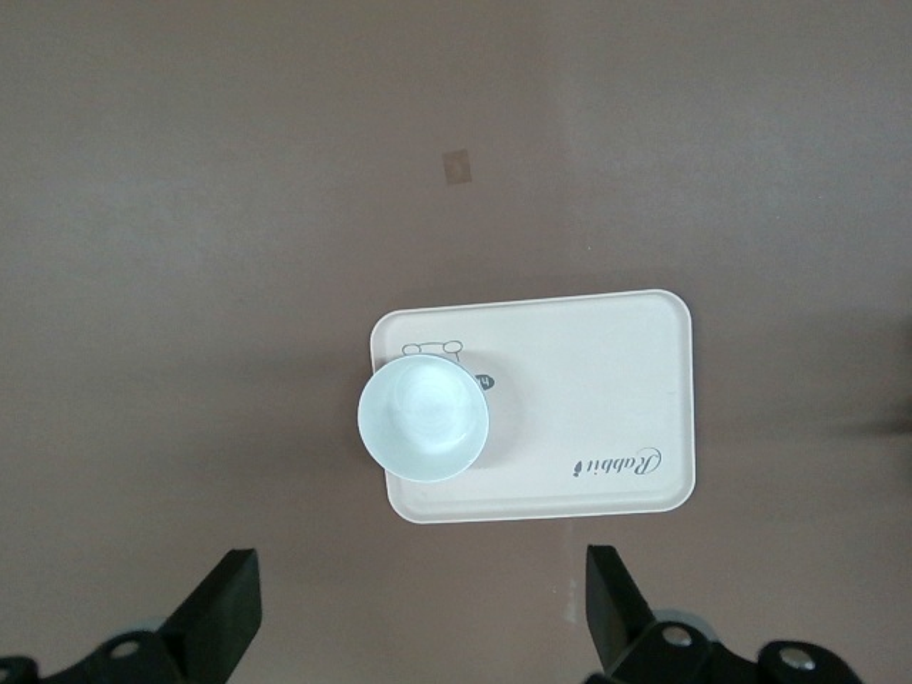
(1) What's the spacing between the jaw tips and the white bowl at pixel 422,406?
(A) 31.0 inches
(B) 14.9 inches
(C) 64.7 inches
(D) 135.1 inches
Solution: (B)
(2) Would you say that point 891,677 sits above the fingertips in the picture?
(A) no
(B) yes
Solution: (A)
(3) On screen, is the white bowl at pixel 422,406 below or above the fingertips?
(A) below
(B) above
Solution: (B)
